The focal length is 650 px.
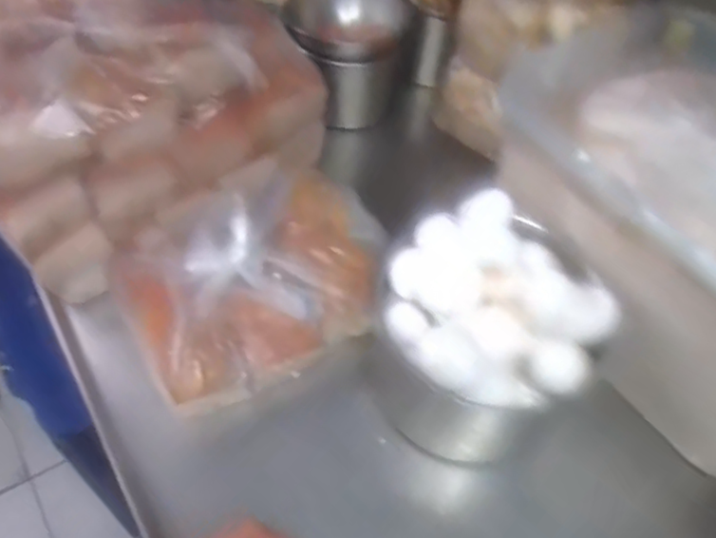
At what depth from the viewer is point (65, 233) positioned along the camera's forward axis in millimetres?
560

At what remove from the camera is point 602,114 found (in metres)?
0.589

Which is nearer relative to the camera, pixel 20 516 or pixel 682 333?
pixel 682 333

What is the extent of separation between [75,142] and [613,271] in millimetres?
448

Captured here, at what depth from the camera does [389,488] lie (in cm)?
56.2

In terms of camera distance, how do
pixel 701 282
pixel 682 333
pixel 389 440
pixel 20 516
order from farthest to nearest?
pixel 20 516 → pixel 389 440 → pixel 682 333 → pixel 701 282

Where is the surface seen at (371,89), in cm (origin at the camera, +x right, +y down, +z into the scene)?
(1.8, -23.1, 84.6)

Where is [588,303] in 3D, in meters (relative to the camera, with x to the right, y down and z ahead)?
(0.180, 0.027, 0.512)

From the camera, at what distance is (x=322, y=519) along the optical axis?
0.544 m

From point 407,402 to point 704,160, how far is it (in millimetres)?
322

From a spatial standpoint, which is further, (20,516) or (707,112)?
(20,516)

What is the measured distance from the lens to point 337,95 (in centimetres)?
80.9

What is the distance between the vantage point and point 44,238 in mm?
554

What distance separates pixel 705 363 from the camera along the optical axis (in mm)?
514

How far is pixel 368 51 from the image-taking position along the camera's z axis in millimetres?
815

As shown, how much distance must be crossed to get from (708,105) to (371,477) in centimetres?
45.3

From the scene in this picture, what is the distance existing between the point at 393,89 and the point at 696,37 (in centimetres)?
36.0

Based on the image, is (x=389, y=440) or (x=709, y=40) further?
(x=709, y=40)

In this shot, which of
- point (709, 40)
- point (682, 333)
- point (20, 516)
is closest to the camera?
point (682, 333)

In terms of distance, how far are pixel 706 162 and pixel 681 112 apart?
0.074m

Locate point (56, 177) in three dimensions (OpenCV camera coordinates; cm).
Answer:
(-24.1, -7.3, 52.2)

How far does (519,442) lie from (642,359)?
12.8cm

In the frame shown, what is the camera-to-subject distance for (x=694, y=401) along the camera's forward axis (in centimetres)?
53.4
